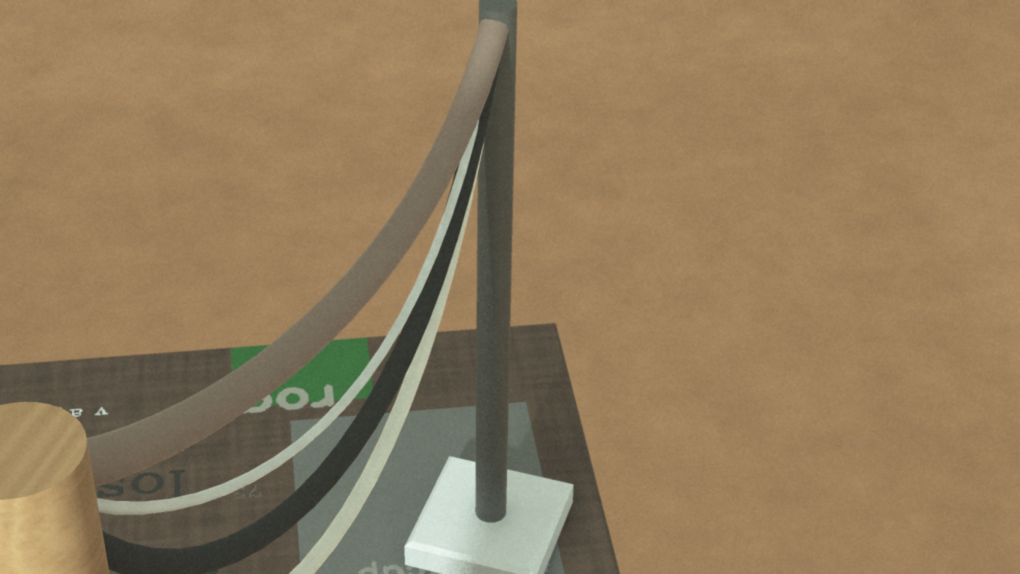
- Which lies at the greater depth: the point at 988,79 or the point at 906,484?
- The point at 988,79.
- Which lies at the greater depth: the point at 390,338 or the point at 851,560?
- The point at 851,560.
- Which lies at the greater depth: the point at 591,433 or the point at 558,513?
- The point at 591,433.
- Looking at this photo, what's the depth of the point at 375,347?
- 2.9 feet.
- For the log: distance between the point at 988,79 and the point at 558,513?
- 5.5 feet.
